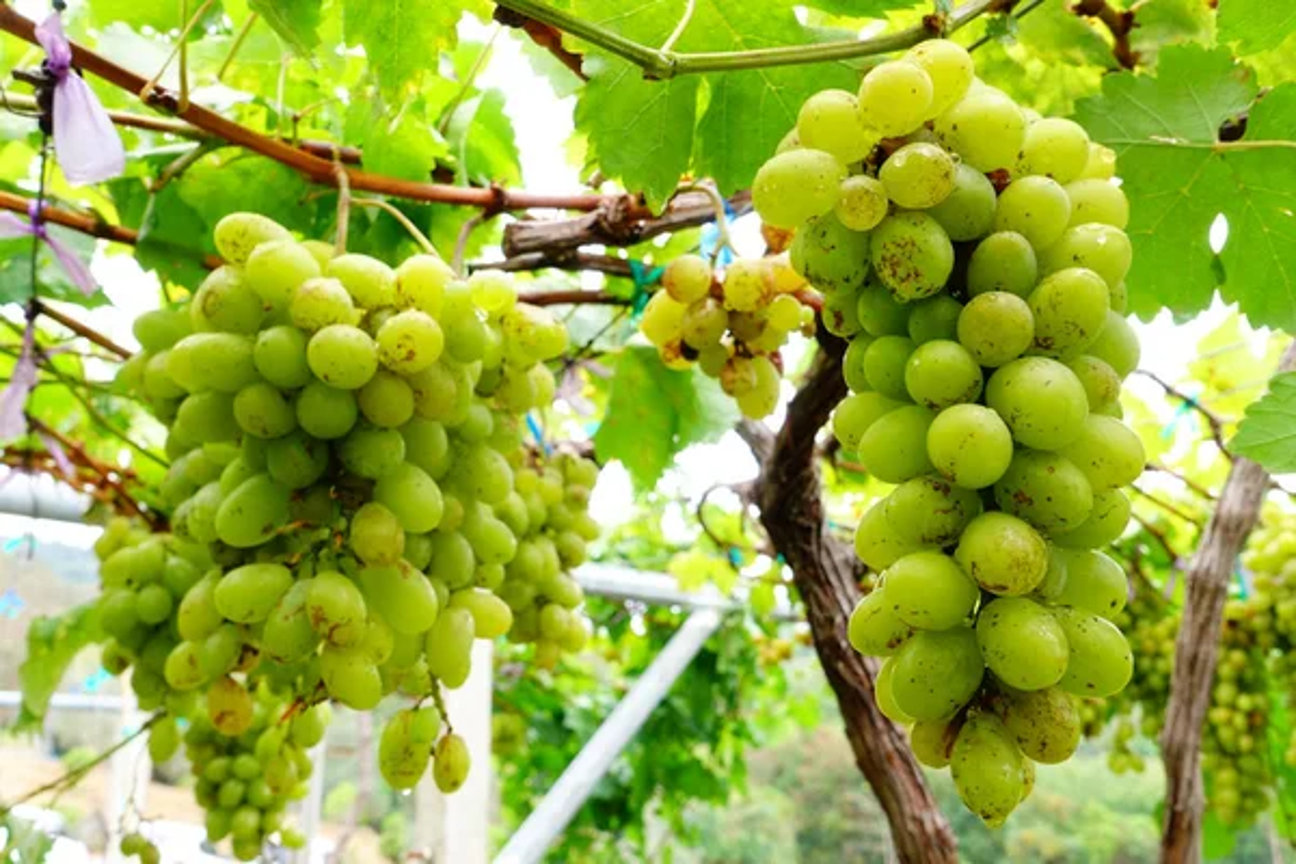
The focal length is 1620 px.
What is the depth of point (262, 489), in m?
0.52
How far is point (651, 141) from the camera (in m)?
0.56
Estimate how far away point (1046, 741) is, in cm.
37.7
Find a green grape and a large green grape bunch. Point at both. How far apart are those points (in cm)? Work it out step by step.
Green grape: at (988, 770), depth ≈ 37.2 cm
Large green grape bunch: at (973, 402), depth ≈ 41.2 cm
Gap in the image plane ≈ 8.5 cm
Depth gap = 41.2 − 37.2 = 4.0 cm
Total distance = √(gap in the image plane² + depth gap²) = √(8.5² + 4.0²) = 9.4 cm
